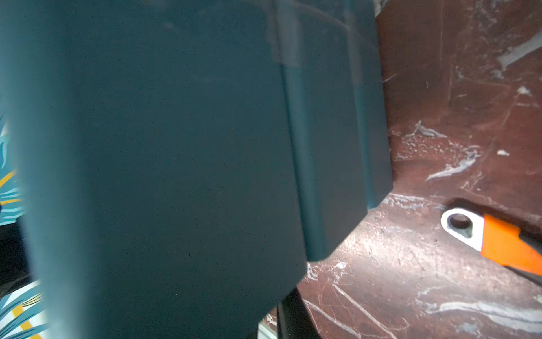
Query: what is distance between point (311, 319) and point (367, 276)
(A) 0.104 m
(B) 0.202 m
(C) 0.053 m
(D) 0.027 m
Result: (B)
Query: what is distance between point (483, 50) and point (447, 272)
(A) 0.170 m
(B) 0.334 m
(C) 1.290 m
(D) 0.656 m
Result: (A)
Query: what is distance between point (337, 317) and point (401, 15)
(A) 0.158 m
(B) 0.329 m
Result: (B)
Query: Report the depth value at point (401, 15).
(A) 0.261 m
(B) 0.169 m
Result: (B)
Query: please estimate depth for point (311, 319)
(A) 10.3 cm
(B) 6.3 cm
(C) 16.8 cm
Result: (B)
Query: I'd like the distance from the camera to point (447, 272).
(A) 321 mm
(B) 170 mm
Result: (B)
